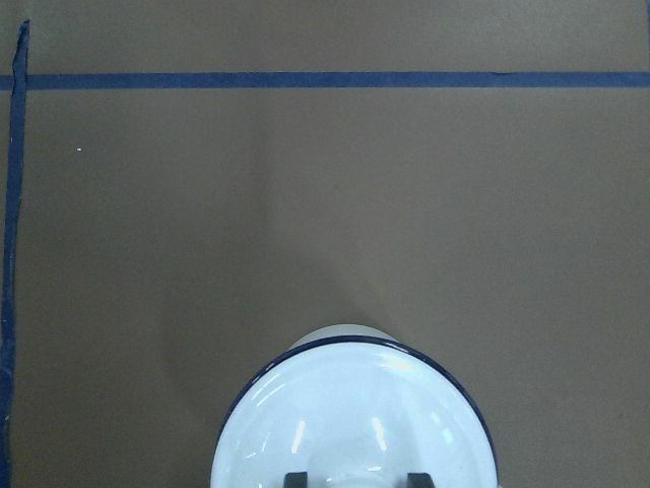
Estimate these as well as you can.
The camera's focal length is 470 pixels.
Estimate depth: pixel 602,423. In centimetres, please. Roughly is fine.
Depth: 28 centimetres.
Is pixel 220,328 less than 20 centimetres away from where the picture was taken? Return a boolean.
False
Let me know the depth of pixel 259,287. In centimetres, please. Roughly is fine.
The camera is 29 centimetres from pixel 259,287.
